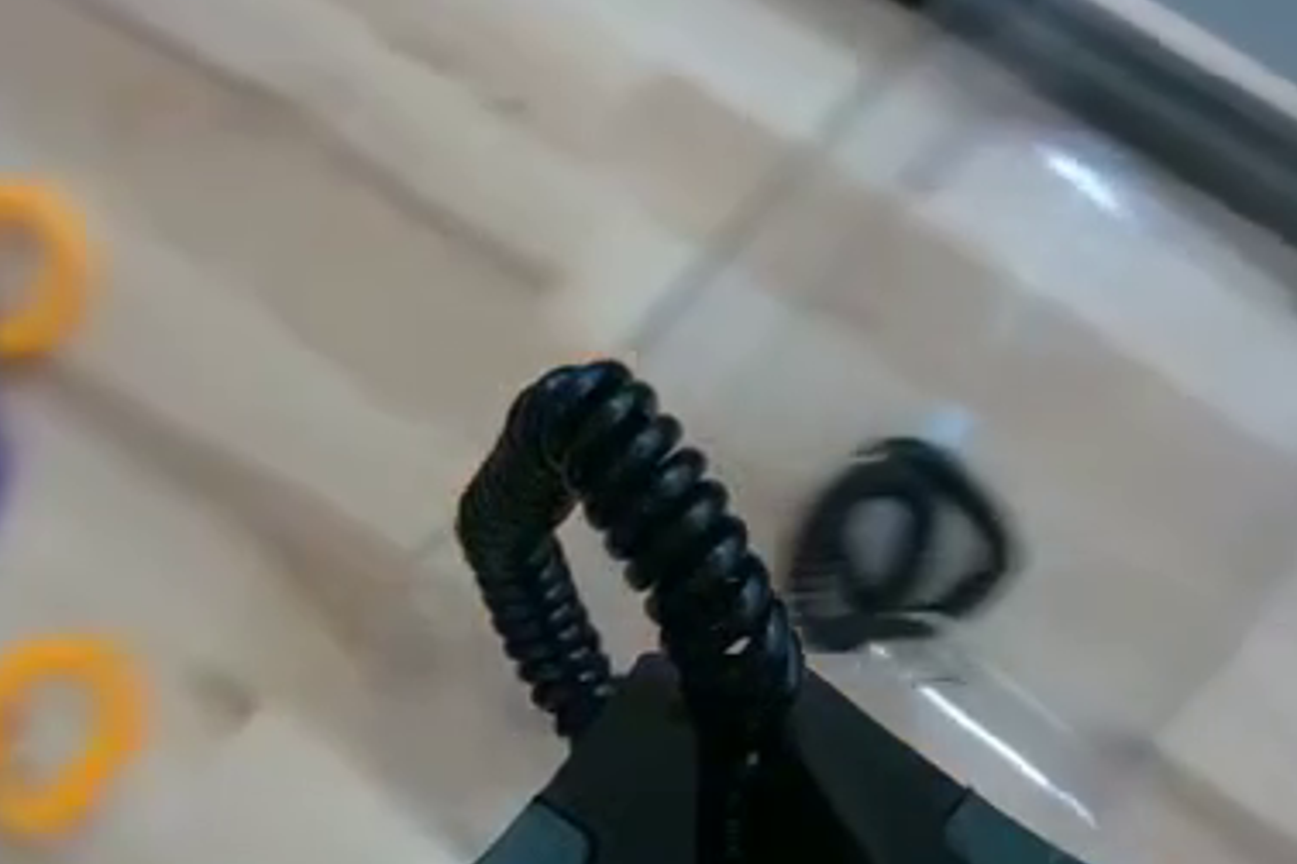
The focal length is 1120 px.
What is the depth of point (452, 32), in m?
0.339
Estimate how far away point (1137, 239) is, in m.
0.316
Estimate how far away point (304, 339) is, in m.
0.329
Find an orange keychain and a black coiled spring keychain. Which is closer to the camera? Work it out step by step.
Orange keychain: pixel (36, 807), depth ~ 31.3 cm
Black coiled spring keychain: pixel (586, 449), depth ~ 9.3 cm
Depths: 9.3 < 31.3
Closer to the camera: black coiled spring keychain
